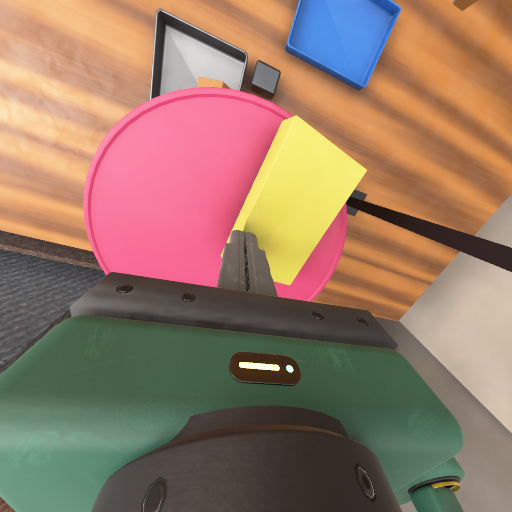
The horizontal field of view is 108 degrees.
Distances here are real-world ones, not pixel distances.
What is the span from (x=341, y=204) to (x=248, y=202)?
98 mm

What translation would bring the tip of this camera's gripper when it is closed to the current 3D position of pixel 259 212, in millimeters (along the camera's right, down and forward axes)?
(17, -28, -6)

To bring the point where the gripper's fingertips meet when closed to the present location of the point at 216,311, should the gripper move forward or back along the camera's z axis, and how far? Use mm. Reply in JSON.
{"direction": "back", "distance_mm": 121}

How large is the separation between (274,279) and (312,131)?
15.1 centimetres

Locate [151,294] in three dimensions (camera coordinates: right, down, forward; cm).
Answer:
(-3.5, 1.3, 6.3)

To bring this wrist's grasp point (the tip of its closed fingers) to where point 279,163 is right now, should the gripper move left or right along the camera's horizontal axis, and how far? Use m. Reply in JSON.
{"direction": "right", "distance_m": 0.034}

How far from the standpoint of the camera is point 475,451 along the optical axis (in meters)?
0.73

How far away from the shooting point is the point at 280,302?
76 mm

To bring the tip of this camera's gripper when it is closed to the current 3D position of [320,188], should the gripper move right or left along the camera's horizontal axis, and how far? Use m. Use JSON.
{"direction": "right", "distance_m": 0.077}

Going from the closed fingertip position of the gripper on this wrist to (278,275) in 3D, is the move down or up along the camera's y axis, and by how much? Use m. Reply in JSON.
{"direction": "down", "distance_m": 0.037}

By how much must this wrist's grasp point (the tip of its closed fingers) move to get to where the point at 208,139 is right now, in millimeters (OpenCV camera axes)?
(-34, -105, 4)

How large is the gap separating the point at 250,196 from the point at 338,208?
9.4 cm

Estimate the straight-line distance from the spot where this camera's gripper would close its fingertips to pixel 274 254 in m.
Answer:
0.04

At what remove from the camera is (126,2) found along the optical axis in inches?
12.71

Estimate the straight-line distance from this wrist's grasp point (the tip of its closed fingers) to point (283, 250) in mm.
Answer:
50

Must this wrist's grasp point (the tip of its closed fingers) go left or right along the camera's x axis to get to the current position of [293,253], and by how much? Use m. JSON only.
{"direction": "right", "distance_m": 0.057}

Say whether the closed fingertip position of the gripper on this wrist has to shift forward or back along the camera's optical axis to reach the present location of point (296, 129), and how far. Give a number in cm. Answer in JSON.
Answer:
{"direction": "back", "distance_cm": 3.2}

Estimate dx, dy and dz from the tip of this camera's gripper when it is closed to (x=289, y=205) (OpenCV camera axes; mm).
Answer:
(47, -36, -2)

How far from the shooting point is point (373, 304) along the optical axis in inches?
27.45

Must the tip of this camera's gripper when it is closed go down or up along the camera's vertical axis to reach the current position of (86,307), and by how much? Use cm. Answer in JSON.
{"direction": "down", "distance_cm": 2.8}
